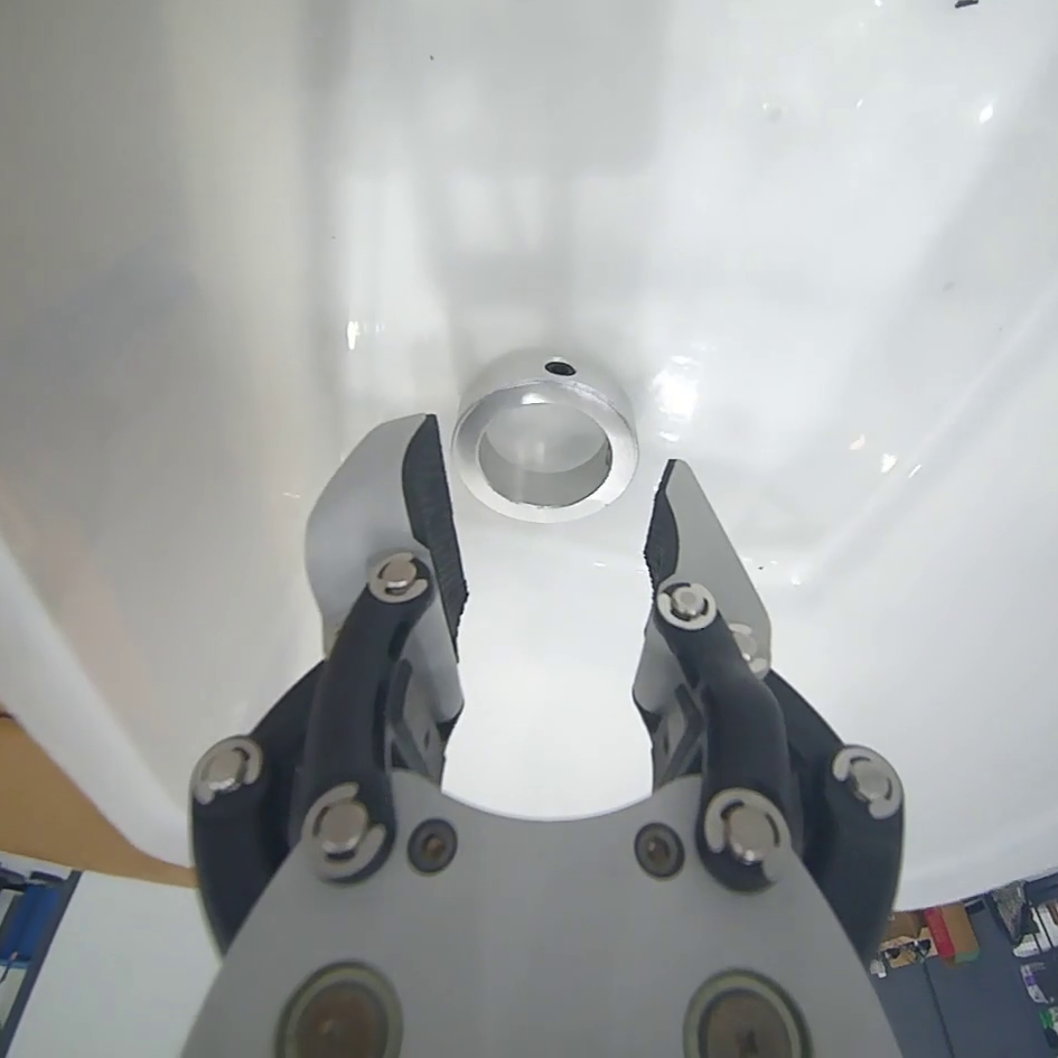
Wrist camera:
Would the metal flanged bushing located at (545, 440) go between two walls 3 inches apart? Reply YES or NO.
Answer:
YES
